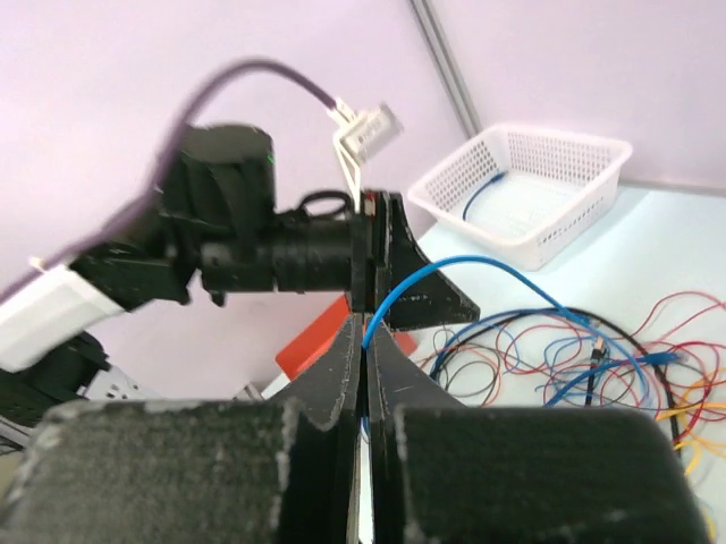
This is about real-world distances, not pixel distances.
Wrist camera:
line length the point at (694, 130) to the point at (111, 26): 848 millimeters
camera depth of the point at (374, 214): 303 millimeters
distance camera to the point at (481, 342): 673 millimeters
nearest to cam (the point at (250, 347)|the point at (111, 26)): the point at (111, 26)
distance the point at (630, 215) to the point at (481, 342): 318 millimeters
the point at (630, 215) observed depth: 703 millimeters
d(the point at (580, 33), the point at (250, 347)): 779 millimeters
